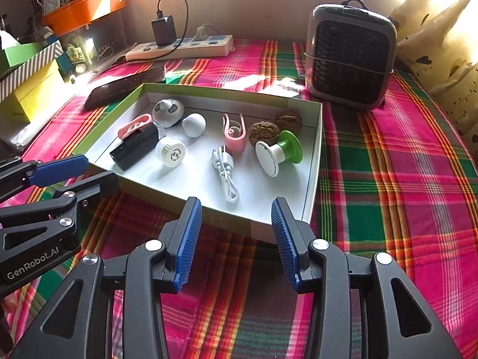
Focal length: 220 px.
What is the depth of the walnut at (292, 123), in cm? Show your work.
True span ≈ 2.8 cm
Edges: (276, 118), (302, 126)
Apparent span = √((302 − 276)² + (126 − 118)²) = 27 px
Distance = focal length × true span / apparent span = 220 × 2.8 / 27 = 22.8 cm
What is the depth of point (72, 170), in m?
0.144
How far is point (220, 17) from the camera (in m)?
0.497
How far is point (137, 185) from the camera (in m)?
0.161
